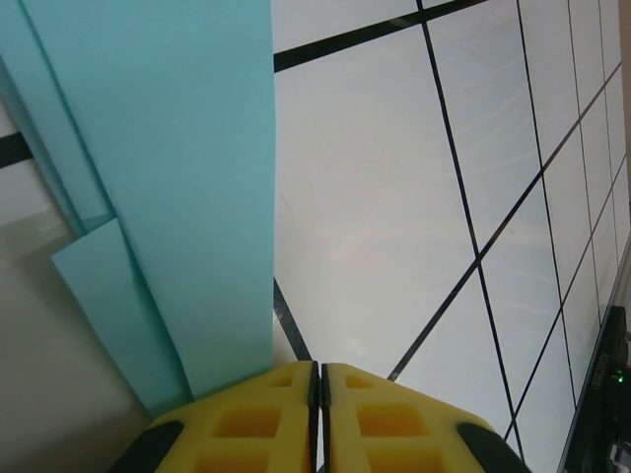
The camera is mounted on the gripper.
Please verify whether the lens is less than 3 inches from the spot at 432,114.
no
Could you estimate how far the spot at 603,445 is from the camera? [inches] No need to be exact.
approx. 13 inches
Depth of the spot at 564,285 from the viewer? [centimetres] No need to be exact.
approx. 27 centimetres
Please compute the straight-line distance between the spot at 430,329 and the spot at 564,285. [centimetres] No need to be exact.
approx. 18 centimetres
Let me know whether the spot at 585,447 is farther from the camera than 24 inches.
no
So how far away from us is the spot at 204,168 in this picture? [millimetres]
approx. 79 millimetres
